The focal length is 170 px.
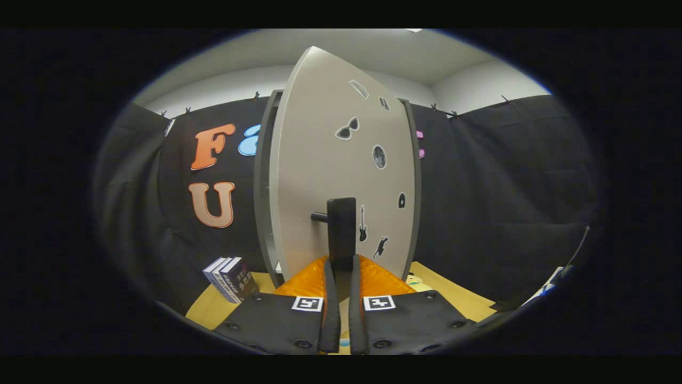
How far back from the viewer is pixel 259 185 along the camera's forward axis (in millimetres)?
364

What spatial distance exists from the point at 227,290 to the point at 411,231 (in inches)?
27.81

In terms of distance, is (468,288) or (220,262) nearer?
(220,262)

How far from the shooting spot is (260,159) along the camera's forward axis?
35.6cm

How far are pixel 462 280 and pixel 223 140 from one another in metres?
1.928

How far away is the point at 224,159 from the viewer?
817 mm

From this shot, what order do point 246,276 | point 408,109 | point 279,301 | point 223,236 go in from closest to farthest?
1. point 279,301
2. point 408,109
3. point 246,276
4. point 223,236

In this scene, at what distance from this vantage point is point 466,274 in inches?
35.58

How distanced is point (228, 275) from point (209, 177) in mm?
682

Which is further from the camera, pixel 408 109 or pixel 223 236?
pixel 223 236

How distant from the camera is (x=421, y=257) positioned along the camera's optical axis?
100.9cm

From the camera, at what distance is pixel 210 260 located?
805 millimetres

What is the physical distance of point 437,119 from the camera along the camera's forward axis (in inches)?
40.45

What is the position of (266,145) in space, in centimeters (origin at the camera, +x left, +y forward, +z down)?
(18.4, 36.2, -14.2)

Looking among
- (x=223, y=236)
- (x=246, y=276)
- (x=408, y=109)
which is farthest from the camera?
(x=223, y=236)

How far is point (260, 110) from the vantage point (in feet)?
2.795

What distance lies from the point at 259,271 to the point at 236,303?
1.236 feet

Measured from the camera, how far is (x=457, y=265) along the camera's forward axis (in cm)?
98.2

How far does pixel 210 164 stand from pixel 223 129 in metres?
0.260

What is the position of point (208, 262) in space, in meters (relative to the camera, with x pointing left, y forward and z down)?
(0.886, 0.800, 0.474)

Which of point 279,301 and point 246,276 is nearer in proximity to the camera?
point 279,301

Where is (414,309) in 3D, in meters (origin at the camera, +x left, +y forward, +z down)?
(-0.032, 0.061, 0.059)

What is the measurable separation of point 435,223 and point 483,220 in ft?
1.152
